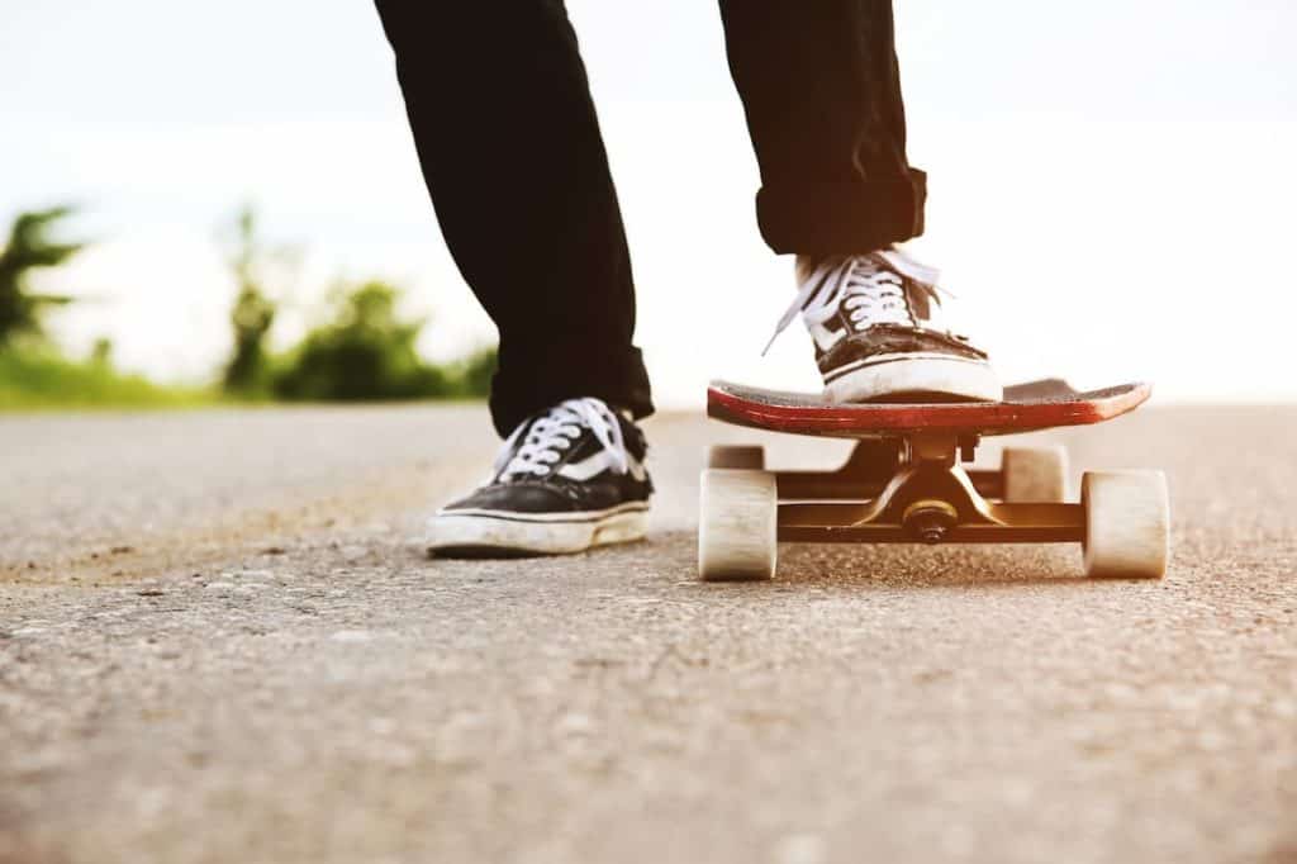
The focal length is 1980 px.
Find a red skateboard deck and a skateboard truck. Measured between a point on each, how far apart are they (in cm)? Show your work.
Red skateboard deck: pixel (921, 417), depth ≈ 97.2 cm
Skateboard truck: pixel (925, 501), depth ≈ 99.0 cm
Gap in the image plane ≈ 4.2 cm
Depth gap = 99.0 - 97.2 = 1.8 cm
Distance = √(gap in the image plane² + depth gap²) = √(4.2² + 1.8²) = 4.6 cm
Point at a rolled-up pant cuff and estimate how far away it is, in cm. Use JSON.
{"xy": [842, 214], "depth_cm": 105.9}
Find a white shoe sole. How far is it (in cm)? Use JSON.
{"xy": [533, 532], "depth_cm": 112.0}
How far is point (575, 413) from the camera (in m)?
1.178
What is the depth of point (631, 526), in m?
1.196
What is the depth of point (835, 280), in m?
1.068
